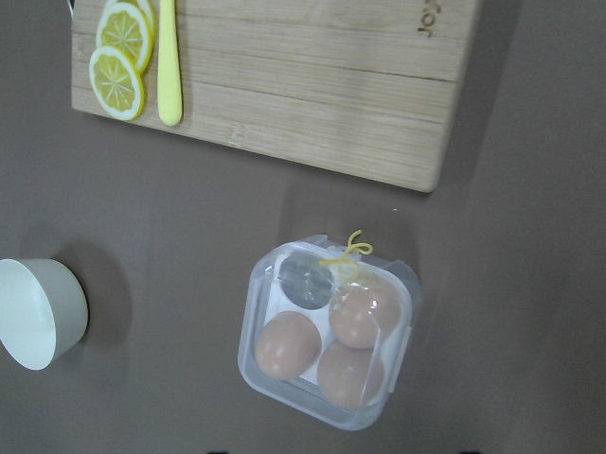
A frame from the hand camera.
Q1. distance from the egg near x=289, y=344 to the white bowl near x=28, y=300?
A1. 36.2 cm

